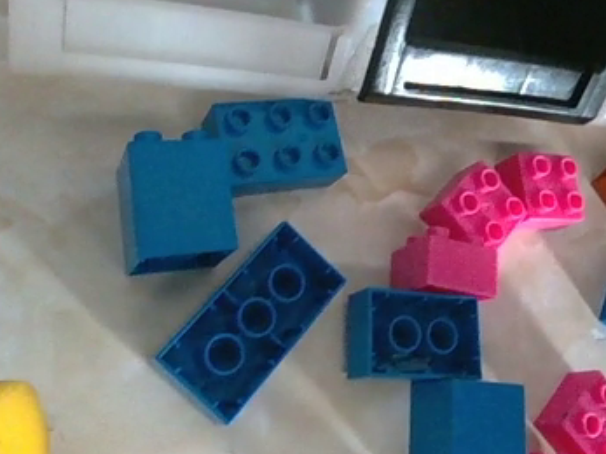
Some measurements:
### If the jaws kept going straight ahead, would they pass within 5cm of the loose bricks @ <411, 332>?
no

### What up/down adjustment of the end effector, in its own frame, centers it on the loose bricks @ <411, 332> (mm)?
down: 94mm

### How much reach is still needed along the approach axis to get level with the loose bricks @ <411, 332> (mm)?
~134mm

